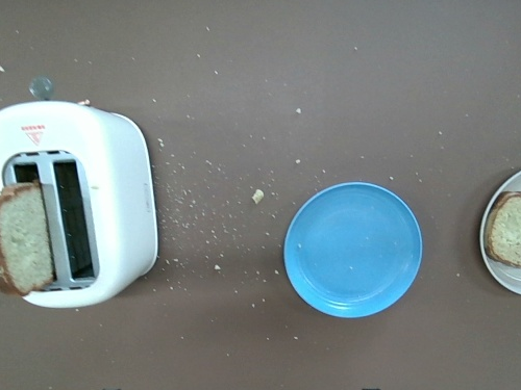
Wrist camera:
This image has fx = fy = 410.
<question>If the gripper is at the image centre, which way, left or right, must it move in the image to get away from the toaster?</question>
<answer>Right.</answer>
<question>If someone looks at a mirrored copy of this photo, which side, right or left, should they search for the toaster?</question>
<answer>Right.</answer>
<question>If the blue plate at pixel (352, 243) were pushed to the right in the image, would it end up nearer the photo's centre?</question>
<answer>No.</answer>
